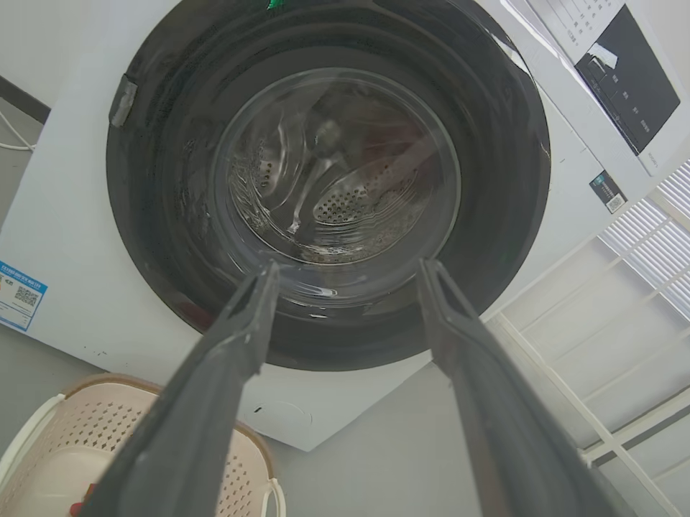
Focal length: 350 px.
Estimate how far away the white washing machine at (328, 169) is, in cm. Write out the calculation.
Physical span ≈ 63.1 cm
Opposite edges: (75, 66), (555, 262)
Apparent span = √((555 - 75)² + (262 - 66)²) = 518 px
Distance = focal length × physical span / apparent span = 350 × 63.1 / 518 = 42.6 cm
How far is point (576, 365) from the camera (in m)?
1.786
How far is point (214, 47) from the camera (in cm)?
33.1
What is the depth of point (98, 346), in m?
0.534
